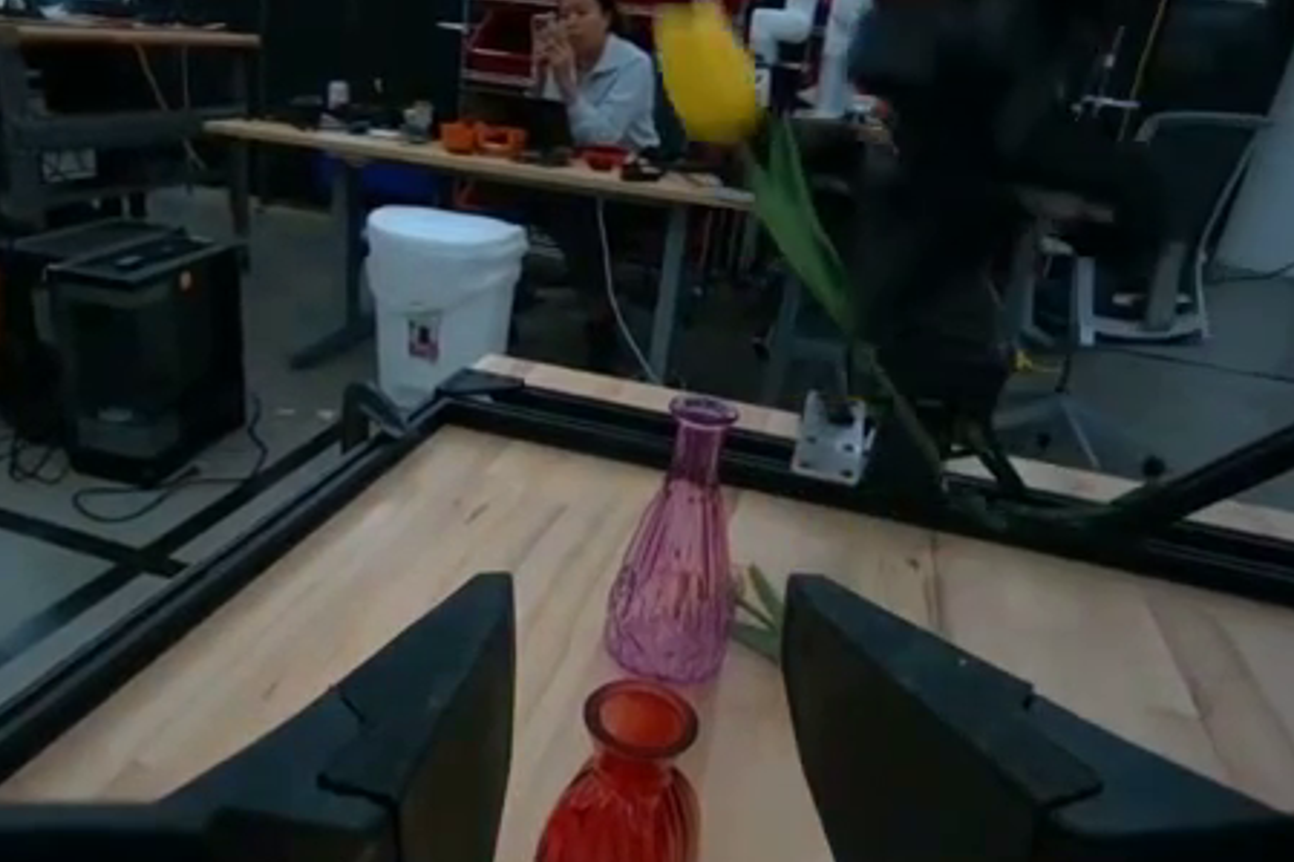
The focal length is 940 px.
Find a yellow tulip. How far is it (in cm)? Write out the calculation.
Position in the image: (707, 67)
Edge pixels: (696, 5), (719, 141)
Size in the image = √((719 − 696)² + (141 − 5)²) = 138 px
Physical size ≈ 5.0 cm
Distance from the camera = focal length × physical size ÷ size in the image = 940 × 5.0 ÷ 138 = 34.1 cm
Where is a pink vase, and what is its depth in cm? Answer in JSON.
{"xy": [670, 595], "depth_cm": 48.6}
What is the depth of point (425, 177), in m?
3.143
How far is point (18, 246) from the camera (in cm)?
230.7
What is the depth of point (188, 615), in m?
0.492
